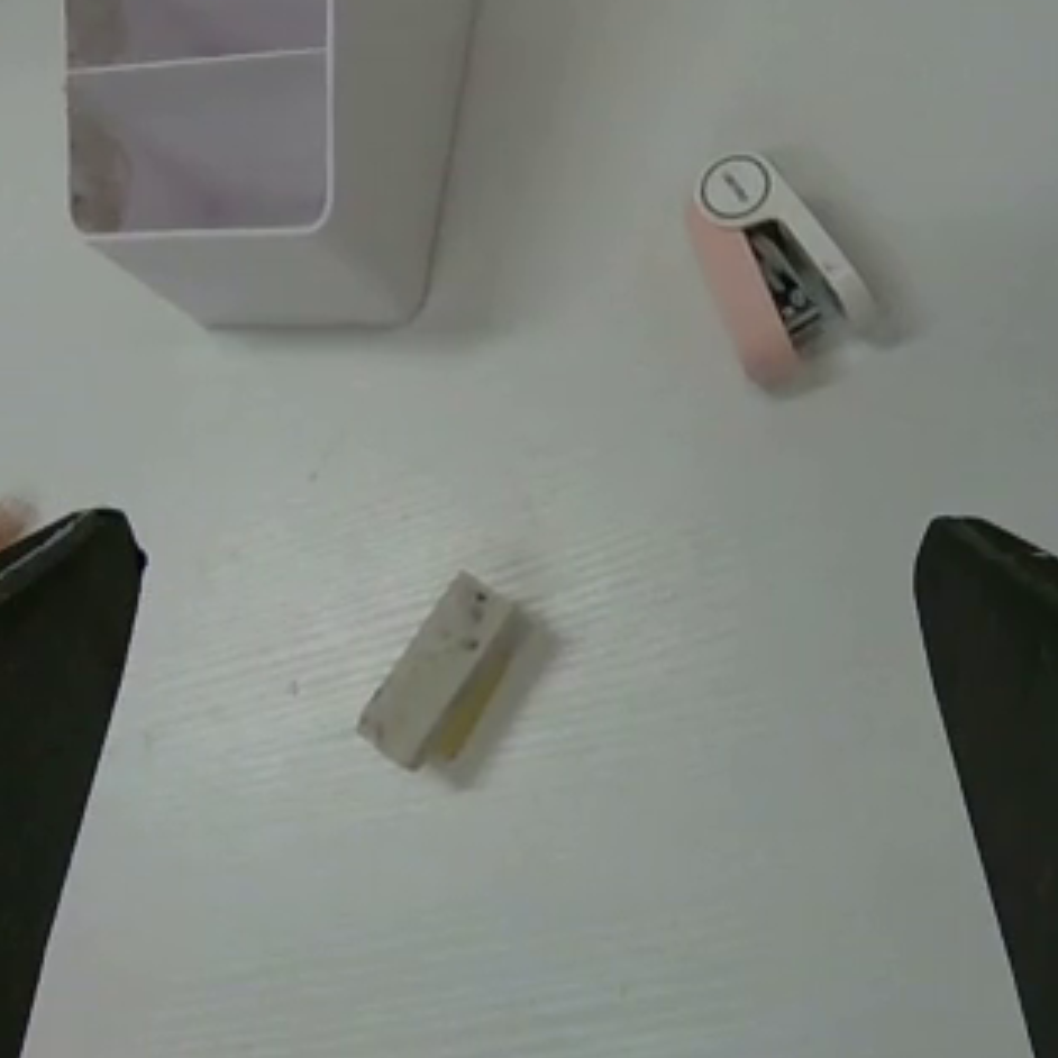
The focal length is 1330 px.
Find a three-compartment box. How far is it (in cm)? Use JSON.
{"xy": [406, 58], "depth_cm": 42.6}
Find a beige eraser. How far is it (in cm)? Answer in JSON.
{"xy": [449, 675], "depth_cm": 36.7}
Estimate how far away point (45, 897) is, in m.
0.125
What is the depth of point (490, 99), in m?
0.468
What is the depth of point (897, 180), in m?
0.406
